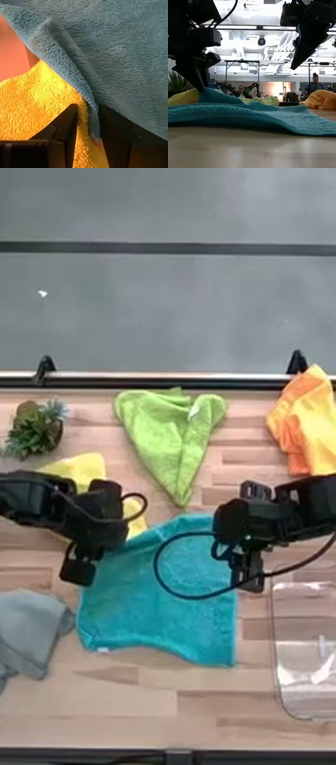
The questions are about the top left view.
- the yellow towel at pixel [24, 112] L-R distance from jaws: 2 inches left
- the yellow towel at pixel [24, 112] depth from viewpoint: 5 inches
